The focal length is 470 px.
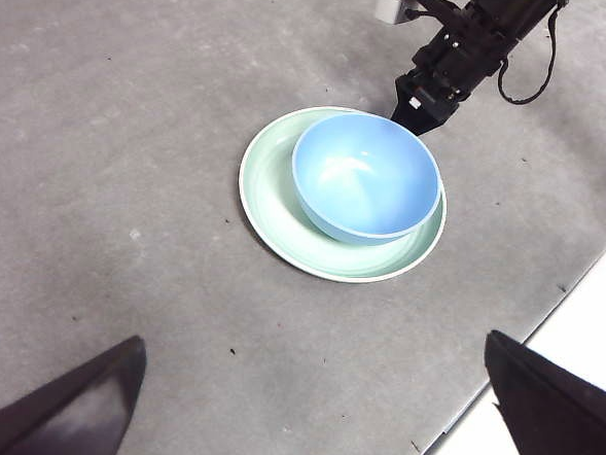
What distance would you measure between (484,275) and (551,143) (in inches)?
8.71

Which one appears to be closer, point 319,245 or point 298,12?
point 319,245

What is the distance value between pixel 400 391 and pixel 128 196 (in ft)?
0.964

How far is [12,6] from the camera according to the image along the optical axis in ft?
1.767

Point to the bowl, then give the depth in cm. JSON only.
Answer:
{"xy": [366, 174], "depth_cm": 47.4}

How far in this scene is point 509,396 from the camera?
0.346 ft

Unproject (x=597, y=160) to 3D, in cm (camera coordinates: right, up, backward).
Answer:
(35.1, 8.1, -55.2)

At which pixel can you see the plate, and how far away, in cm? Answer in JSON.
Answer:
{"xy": [268, 199], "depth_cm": 44.1}

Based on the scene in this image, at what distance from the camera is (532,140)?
1.810ft

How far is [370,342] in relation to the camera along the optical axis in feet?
1.288

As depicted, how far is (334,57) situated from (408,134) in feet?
0.606

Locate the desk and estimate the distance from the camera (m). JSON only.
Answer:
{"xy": [114, 162], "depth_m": 0.451}

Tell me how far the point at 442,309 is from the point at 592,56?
0.496 meters

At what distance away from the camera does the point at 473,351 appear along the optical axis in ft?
1.317

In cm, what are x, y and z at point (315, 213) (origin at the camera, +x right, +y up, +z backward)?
(1.1, 1.2, -40.0)

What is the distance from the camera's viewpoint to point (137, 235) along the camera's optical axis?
41.4cm

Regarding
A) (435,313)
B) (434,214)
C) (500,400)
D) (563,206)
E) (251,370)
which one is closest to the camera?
(500,400)

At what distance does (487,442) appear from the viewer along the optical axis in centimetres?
36.3

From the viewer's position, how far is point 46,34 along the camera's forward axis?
0.524m

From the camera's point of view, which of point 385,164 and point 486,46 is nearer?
point 486,46
